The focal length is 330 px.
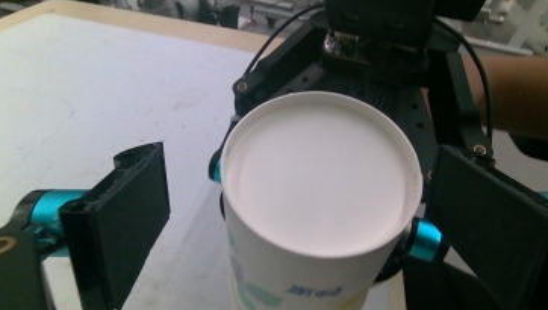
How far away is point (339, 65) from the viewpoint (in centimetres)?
15.9

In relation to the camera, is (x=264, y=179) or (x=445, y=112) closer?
(x=264, y=179)

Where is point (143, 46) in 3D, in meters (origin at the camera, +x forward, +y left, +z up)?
(0.446, 0.179, 0.149)

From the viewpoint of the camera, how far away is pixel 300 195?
0.088 meters

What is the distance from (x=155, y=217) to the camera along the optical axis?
9.1 centimetres

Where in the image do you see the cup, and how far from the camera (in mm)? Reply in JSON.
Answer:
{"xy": [318, 203], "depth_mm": 87}

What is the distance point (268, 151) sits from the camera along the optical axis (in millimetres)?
94

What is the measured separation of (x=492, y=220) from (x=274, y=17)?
7.949 feet

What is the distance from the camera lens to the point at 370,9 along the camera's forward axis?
129 mm

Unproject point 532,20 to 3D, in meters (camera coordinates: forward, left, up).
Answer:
(2.303, -1.790, 0.936)

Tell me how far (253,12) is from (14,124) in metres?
2.245

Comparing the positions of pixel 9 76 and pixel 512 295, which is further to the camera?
pixel 9 76

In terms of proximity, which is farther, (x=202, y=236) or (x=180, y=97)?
(x=180, y=97)

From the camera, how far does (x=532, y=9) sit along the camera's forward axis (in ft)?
7.431

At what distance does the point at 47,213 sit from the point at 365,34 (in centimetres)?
13.6

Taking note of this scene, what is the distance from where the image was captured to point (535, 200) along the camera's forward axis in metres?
0.069

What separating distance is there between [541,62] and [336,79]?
0.177 metres

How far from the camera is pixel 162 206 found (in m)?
0.096
